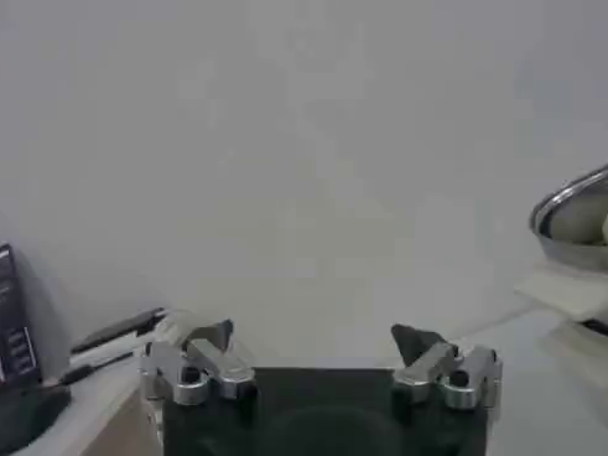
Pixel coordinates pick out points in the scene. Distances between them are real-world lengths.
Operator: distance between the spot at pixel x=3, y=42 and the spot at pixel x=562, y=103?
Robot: around 0.885 m
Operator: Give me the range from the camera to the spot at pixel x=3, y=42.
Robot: around 0.661 m
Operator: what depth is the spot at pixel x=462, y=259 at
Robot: around 0.658 m
